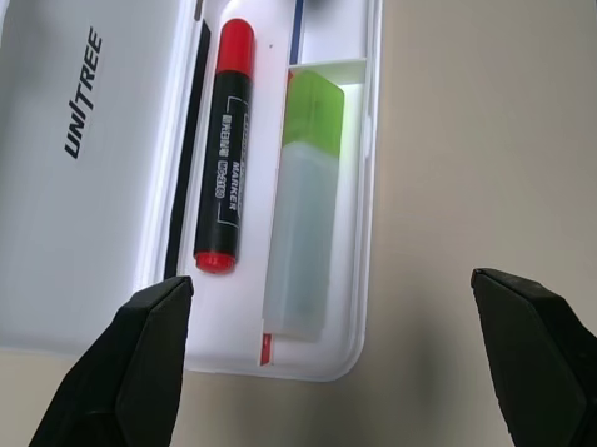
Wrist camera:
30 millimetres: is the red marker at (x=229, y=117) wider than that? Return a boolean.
false
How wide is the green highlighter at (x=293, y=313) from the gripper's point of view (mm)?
approximately 26 millimetres
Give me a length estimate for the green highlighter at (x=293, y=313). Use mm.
approximately 114 millimetres
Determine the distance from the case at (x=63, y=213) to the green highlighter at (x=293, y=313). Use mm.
approximately 93 millimetres
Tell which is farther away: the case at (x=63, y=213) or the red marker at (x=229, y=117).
the red marker
